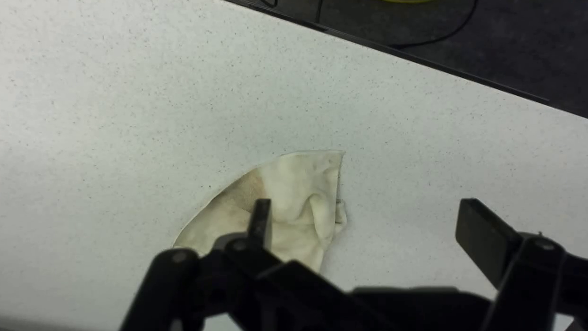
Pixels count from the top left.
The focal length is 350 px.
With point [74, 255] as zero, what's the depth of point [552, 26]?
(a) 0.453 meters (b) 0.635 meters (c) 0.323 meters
(b)
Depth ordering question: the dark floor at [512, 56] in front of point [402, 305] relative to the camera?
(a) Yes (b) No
(b)
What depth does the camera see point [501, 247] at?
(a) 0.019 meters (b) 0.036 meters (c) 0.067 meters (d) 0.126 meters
(d)
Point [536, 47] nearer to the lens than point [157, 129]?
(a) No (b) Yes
(a)
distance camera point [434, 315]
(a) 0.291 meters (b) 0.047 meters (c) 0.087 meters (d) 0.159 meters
(c)
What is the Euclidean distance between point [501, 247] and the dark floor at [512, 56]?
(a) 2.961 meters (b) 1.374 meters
(b)
